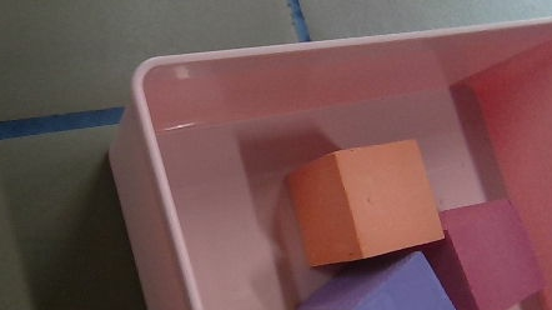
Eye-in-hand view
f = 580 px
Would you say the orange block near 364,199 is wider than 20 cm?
No
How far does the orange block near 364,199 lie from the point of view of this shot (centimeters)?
Approximately 33.6 cm
